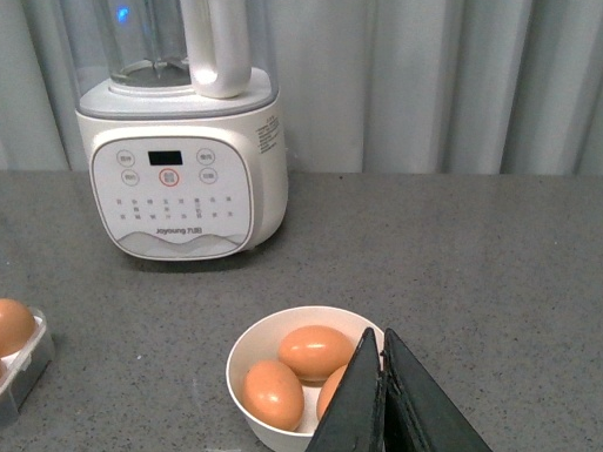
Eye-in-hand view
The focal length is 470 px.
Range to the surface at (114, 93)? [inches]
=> 18.6 in.
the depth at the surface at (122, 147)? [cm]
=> 43.3 cm.
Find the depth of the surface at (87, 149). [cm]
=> 45.9 cm.
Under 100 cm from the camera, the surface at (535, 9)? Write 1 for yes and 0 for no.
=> 1
